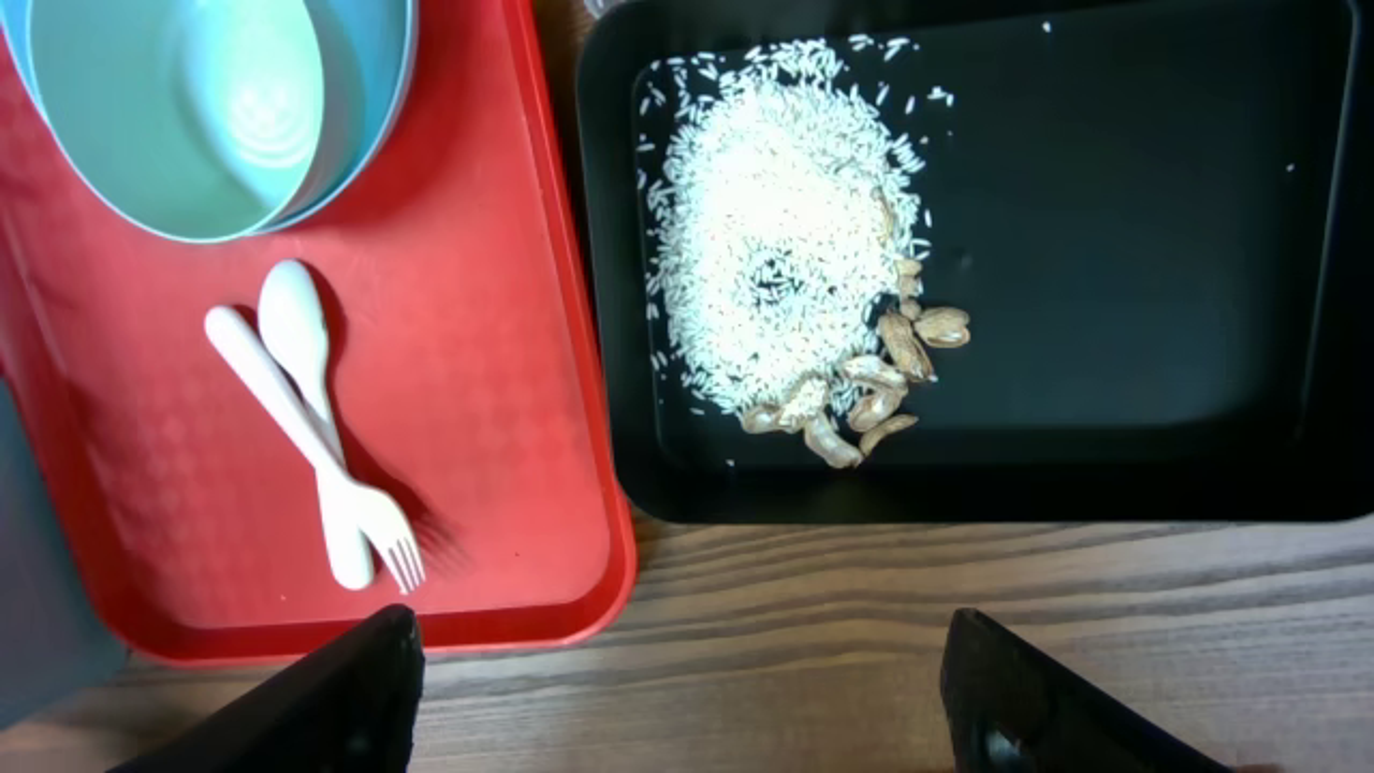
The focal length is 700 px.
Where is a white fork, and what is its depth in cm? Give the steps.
Pixel: (374, 512)
Edges: (215, 307), (424, 579)
Apparent size = sqrt((424 - 215)**2 + (579 - 307)**2) = 343 px
True size ~ 15.8 cm
Distance = focal length * true size / apparent size = 700 * 15.8 / 343 = 32.2 cm
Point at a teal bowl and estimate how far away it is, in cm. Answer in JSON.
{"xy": [179, 82], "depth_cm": 29.6}
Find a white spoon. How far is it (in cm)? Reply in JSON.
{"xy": [293, 331], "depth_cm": 31.2}
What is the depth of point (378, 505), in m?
0.32
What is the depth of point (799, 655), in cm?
31.8
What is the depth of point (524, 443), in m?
0.31
